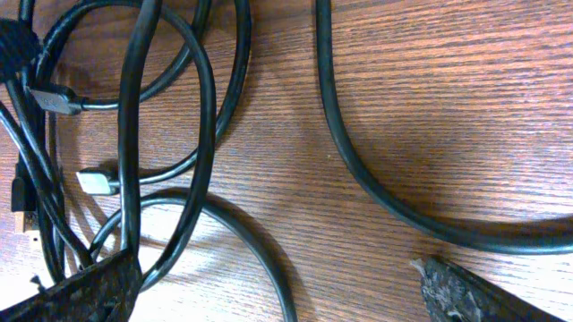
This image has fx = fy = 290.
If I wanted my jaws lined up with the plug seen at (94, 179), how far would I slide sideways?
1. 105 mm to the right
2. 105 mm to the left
2
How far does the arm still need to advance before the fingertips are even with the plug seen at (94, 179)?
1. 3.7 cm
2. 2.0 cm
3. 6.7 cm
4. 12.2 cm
3
